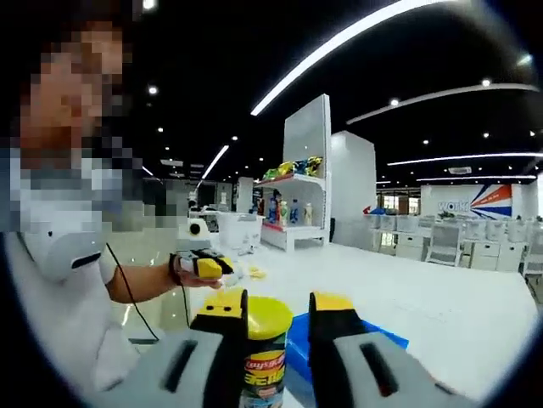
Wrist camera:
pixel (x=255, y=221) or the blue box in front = blue box
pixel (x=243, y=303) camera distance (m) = 0.088
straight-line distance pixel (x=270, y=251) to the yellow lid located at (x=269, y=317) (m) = 1.057
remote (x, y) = Not visible
